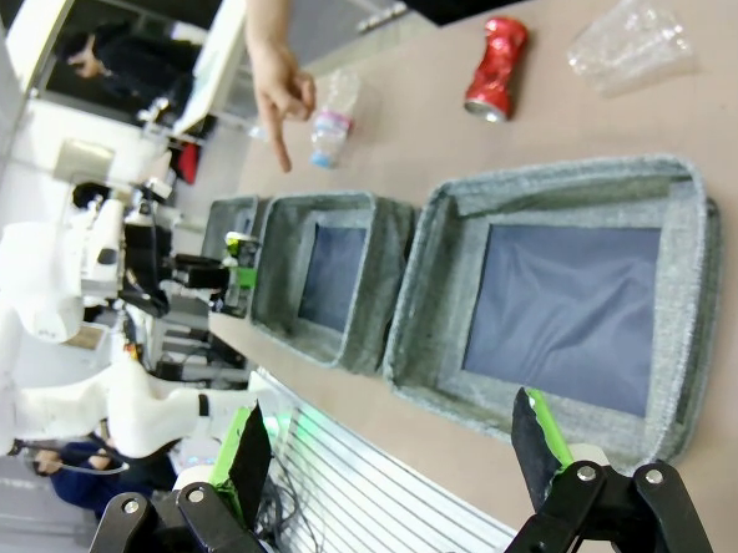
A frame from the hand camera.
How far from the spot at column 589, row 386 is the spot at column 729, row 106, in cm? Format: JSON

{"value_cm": 28.0}

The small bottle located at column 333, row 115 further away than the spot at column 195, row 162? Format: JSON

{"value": false}

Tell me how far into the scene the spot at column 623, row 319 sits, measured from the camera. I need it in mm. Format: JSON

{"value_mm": 337}

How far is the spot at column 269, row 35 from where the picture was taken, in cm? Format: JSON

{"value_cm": 56.3}

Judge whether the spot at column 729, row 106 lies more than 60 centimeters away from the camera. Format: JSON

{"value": false}

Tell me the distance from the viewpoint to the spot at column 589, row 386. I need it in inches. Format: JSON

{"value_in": 13.8}

